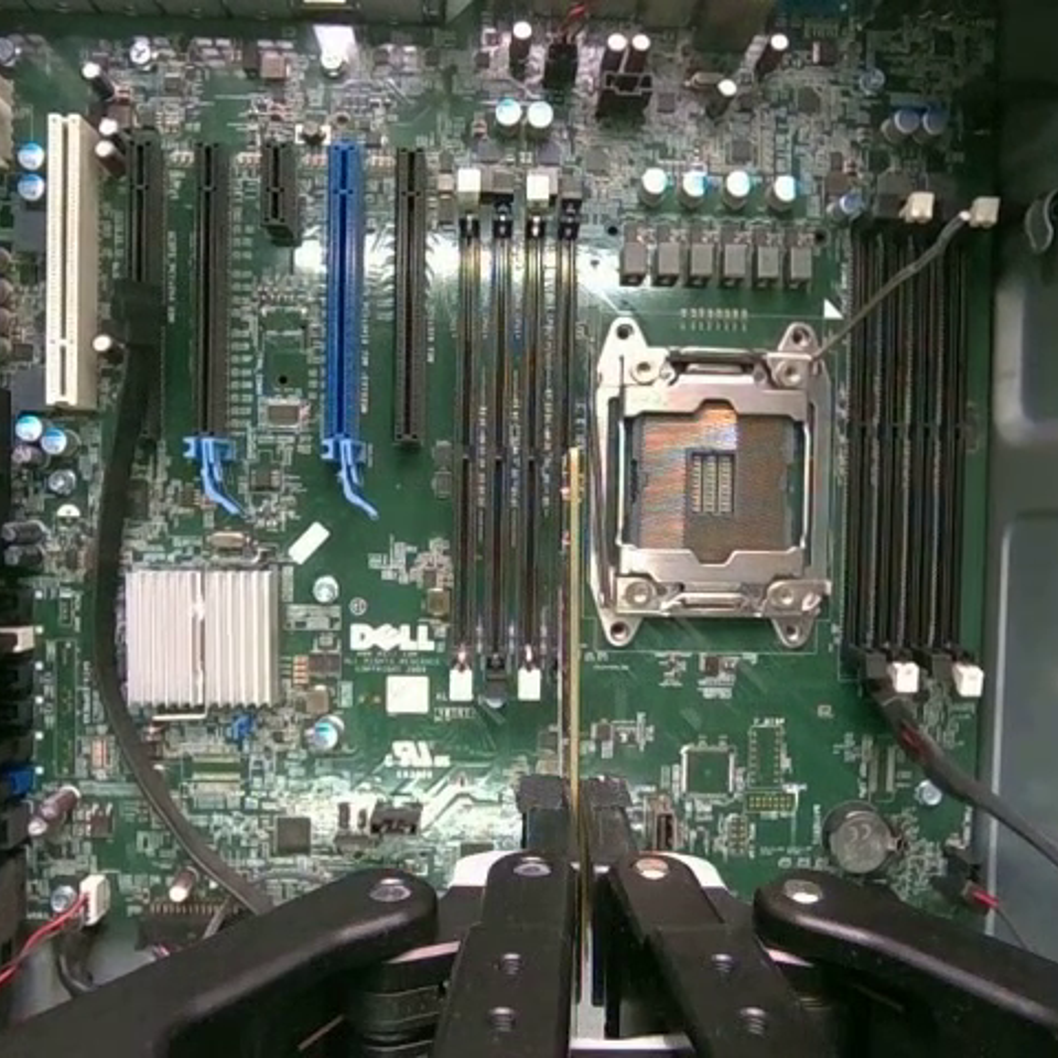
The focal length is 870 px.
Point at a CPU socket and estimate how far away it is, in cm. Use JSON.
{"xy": [710, 439], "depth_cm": 27.5}
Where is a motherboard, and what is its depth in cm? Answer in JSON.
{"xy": [510, 490], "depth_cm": 27.4}
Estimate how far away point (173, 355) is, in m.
0.27
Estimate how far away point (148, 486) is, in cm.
27.3
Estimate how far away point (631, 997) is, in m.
0.10
